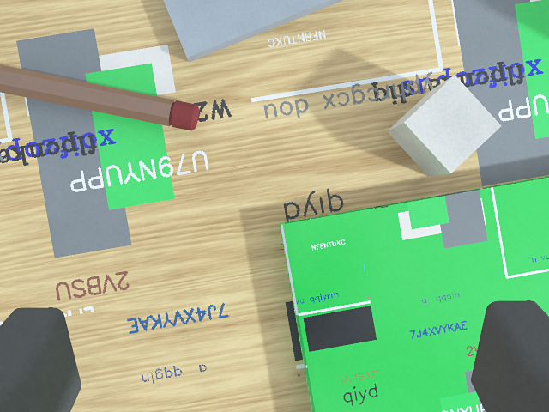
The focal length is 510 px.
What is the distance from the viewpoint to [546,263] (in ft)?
0.63

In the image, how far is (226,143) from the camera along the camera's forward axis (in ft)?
0.65

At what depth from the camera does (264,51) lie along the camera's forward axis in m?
0.20

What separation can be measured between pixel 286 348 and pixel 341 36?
0.12 meters

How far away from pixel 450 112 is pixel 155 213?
116 mm

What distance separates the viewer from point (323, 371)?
0.625ft

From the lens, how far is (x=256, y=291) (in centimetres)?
20.0

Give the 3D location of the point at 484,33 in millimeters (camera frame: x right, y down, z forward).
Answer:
(83, -68, 200)

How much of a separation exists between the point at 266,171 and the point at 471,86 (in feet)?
0.29

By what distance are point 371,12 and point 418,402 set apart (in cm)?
15.2

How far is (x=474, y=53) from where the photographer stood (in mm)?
200

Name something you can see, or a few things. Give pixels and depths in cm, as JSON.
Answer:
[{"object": "cube", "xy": [444, 128], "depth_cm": 17.6}, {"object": "pencil", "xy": [98, 98], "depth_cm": 18.8}]

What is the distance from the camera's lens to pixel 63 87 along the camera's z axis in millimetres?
187

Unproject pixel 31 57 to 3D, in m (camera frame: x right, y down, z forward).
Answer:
(-0.094, -0.057, 0.196)

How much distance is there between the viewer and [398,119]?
0.656ft
